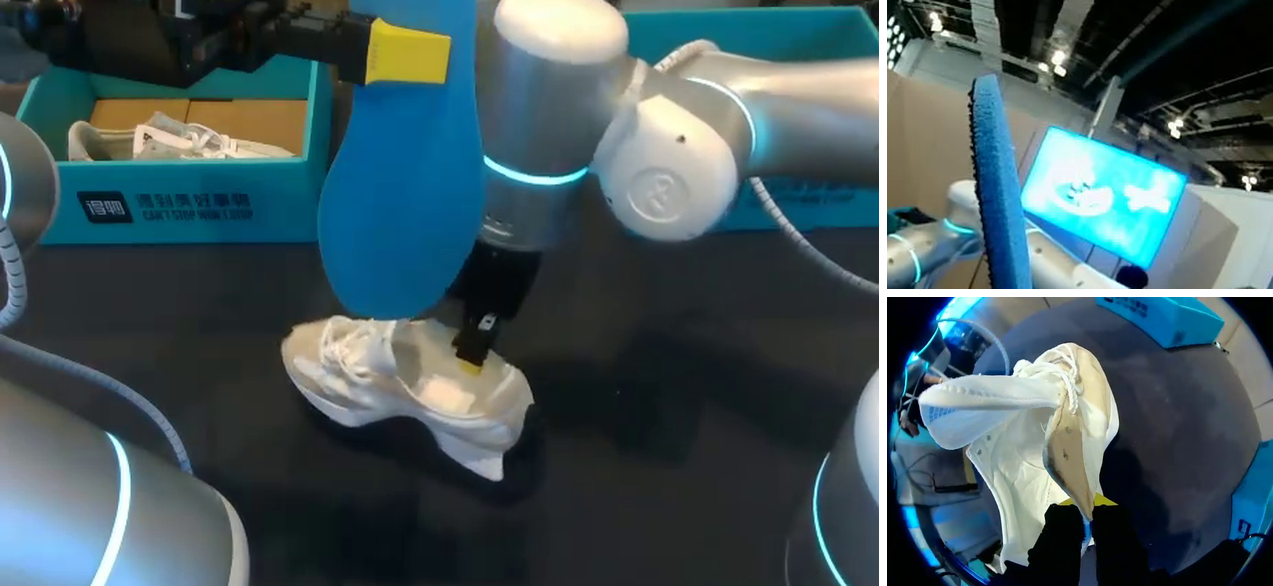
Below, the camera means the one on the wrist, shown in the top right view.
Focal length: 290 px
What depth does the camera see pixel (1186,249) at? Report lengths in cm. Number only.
233.9
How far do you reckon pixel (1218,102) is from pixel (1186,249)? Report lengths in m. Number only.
5.350
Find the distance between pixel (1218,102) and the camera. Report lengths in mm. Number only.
6579
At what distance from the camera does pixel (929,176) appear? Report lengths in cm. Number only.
224.8
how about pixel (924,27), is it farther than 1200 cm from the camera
nope
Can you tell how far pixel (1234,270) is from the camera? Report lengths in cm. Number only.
243.7
